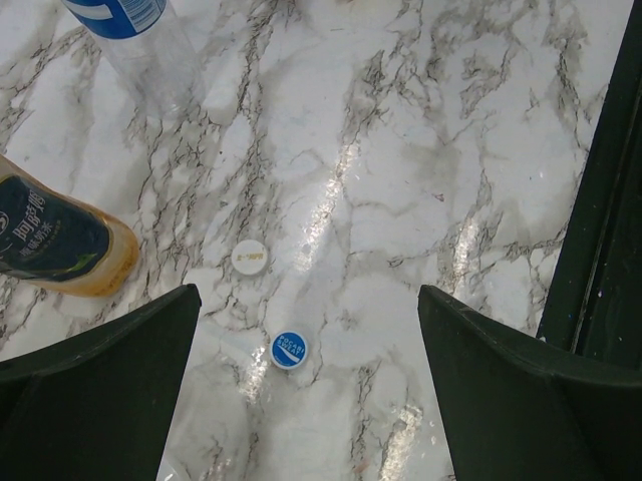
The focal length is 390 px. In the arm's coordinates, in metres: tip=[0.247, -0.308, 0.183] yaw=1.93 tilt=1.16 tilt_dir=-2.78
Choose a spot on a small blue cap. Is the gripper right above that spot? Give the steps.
Small blue cap: at (288, 350)
Going straight down, the gripper lands at: (315, 329)
Gap right in the image ≈ -0.020 m
Gap up in the image ≈ -0.016 m
Image right, in the arm's axes = (cos(yaw), sin(yaw)) = (cos(1.93), sin(1.93)) = (-0.352, 0.936)
Image up, in the arm's axes = (-sin(yaw), cos(yaw)) = (-0.936, -0.352)
Move = gap right * image right + gap up * image up = -0.020 * (-0.352, 0.936) + (-0.016) * (-0.936, -0.352) = (0.022, -0.013) m
Goal = tip + move = (0.247, -0.308) + (0.022, -0.013) = (0.269, -0.321) m
Length of the move = sqrt(0.022^2 + (-0.013)^2) = 0.026 m
Lined up (within 0.02 m)? 0.026 >= 0.02, so no
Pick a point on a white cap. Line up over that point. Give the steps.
White cap: at (251, 253)
Going straight down, the gripper lands at: (315, 329)
Gap right in the image ≈ -0.051 m
Gap up in the image ≈ 0.058 m
Image right, in the arm's axes = (cos(yaw), sin(yaw)) = (cos(1.93), sin(1.93)) = (-0.352, 0.936)
Image up, in the arm's axes = (-sin(yaw), cos(yaw)) = (-0.936, -0.352)
Move = gap right * image right + gap up * image up = -0.051 * (-0.352, 0.936) + 0.058 * (-0.936, -0.352) = (-0.036, -0.068) m
Goal = tip + move = (0.247, -0.308) + (-0.036, -0.068) = (0.211, -0.376) m
Length of the move = sqrt((-0.036)^2 + (-0.068)^2) = 0.077 m
Lined up before the move (within 0.02 m)? 0.077 >= 0.02, so no
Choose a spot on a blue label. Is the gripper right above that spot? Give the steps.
Blue label: at (112, 19)
Going straight down, the gripper lands at: (315, 329)
Gap right in the image ≈ -0.126 m
Gap up in the image ≈ 0.180 m
Image right, in the arm's axes = (cos(yaw), sin(yaw)) = (cos(1.93), sin(1.93)) = (-0.352, 0.936)
Image up, in the arm's axes = (-sin(yaw), cos(yaw)) = (-0.936, -0.352)
Move = gap right * image right + gap up * image up = -0.126 * (-0.352, 0.936) + 0.180 * (-0.936, -0.352) = (-0.124, -0.181) m
Goal = tip + move = (0.247, -0.308) + (-0.124, -0.181) = (0.123, -0.489) m
Length of the move = sqrt((-0.124)^2 + (-0.181)^2) = 0.219 m
Lined up (within 0.02 m)? 0.219 >= 0.02, so no
